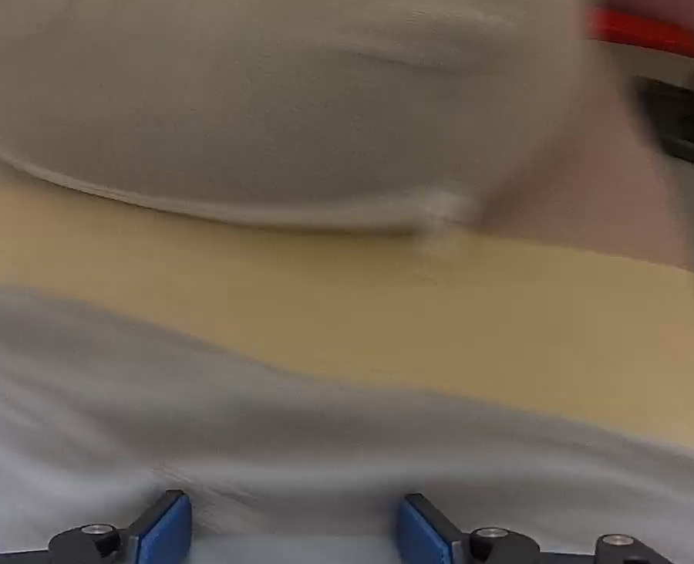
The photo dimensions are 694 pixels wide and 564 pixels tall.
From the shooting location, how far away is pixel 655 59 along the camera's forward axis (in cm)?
34.6

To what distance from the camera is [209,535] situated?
144 millimetres

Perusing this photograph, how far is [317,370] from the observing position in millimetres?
178

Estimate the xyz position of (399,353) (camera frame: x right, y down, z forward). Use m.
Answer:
(0.017, 0.023, 0.183)

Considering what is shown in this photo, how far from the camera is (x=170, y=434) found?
0.161m

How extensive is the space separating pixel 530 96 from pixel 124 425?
0.569 ft

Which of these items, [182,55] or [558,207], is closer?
[182,55]

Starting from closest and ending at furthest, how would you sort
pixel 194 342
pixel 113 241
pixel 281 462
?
pixel 281 462 < pixel 194 342 < pixel 113 241

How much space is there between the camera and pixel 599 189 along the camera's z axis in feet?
0.795

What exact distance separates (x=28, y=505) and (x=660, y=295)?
0.778 feet

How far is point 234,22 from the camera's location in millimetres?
182

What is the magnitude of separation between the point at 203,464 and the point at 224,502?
0.013 m

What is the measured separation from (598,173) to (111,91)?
0.212m

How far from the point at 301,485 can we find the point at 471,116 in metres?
0.128

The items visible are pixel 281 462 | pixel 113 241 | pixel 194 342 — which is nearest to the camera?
pixel 281 462

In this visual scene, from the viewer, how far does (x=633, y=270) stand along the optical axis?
212mm

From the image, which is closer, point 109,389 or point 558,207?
point 109,389

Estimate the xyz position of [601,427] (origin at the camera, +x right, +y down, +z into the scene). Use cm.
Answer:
(8.3, 4.4, 16.8)

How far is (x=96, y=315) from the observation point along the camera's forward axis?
187 millimetres

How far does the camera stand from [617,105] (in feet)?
0.967

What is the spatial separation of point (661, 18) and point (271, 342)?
391mm

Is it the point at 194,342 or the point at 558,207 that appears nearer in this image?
the point at 194,342

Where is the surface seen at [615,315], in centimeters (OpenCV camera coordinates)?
(10.0, 0.9, 19.7)
